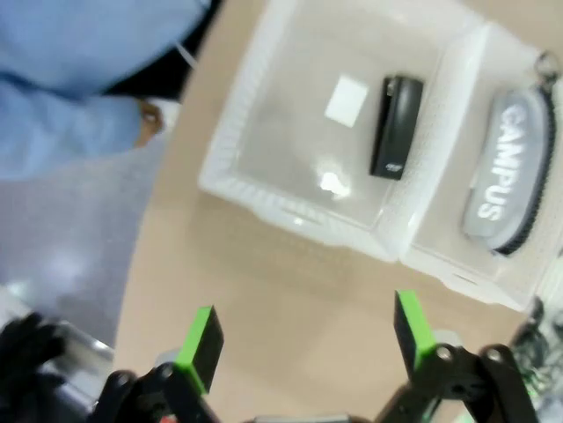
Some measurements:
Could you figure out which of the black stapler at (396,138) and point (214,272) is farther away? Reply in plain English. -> Point (214,272), by depth.
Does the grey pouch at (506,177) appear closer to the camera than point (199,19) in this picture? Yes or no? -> yes
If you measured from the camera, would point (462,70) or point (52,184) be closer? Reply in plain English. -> The closer one is point (462,70).
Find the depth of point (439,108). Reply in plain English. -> Its depth is about 31.3 cm.
